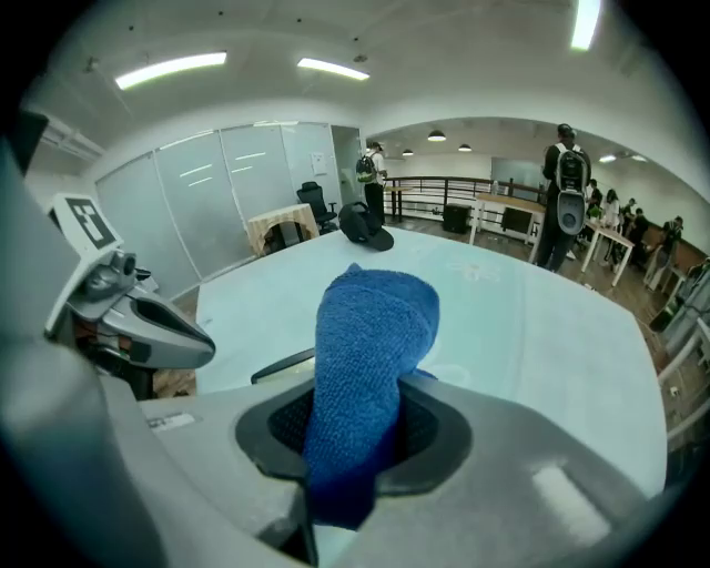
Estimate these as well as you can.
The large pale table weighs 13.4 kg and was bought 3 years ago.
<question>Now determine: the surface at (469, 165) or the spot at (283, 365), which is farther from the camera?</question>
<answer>The surface at (469, 165).</answer>
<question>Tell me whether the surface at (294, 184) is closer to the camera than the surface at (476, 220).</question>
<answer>No.</answer>
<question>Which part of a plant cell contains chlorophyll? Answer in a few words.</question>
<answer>The chloroplasts</answer>
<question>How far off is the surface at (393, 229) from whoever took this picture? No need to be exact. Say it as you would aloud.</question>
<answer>Seventy centimetres.</answer>
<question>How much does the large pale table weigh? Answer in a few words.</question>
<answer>13.4 kg</answer>
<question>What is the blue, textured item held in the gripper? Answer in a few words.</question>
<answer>A blue cloth or towel</answer>
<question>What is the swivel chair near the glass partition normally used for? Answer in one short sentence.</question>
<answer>It is used for sitting on, usually at a desk.</answer>
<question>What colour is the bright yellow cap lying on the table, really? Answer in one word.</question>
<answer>Black</answer>
